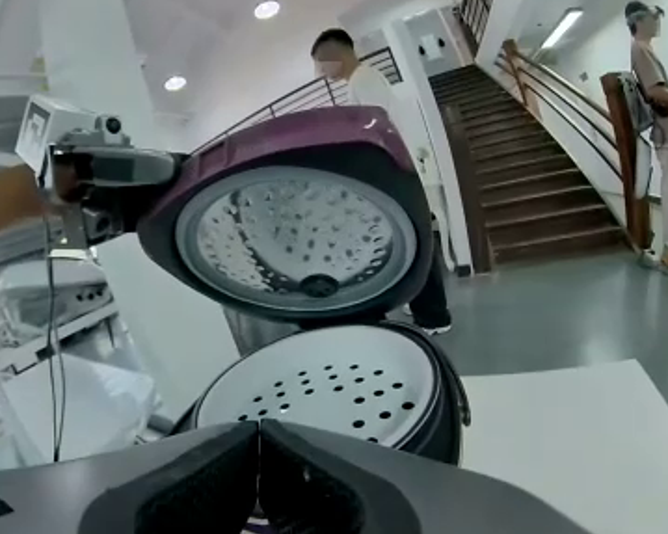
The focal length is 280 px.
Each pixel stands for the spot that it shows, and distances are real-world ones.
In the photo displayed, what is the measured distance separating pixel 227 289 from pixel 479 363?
4.613 ft

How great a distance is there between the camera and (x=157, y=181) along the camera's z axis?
18.7cm

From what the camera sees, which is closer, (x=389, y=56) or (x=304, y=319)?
(x=304, y=319)

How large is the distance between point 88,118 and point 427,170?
2.637 metres

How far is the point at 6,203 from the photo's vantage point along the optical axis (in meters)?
0.170

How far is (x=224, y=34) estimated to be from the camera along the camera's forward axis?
5626 millimetres

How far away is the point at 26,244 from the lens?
846 mm

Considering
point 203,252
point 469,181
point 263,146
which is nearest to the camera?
point 263,146

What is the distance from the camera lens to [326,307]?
14.42 inches

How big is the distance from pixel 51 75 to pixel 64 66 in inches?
3.74

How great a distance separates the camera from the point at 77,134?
6.84 inches

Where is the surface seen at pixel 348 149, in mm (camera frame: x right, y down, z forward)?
(12, -79, 189)

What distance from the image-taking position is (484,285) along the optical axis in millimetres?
2080

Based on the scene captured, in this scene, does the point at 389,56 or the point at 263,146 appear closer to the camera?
the point at 263,146

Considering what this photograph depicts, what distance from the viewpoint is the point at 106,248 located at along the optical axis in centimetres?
64.6

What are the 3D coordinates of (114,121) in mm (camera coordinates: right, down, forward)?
(-213, -157, 214)

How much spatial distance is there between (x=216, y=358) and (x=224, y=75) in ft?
25.216

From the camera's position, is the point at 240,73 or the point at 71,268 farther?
the point at 240,73

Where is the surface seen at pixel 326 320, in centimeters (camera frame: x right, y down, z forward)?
(-0.9, 7.4, 38.6)

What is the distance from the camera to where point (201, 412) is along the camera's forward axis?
0.775 feet

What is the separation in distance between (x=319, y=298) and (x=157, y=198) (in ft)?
0.727

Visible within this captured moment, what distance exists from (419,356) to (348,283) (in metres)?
0.118

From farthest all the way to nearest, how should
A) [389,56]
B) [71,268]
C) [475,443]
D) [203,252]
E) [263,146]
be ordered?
[389,56] → [71,268] → [475,443] → [203,252] → [263,146]
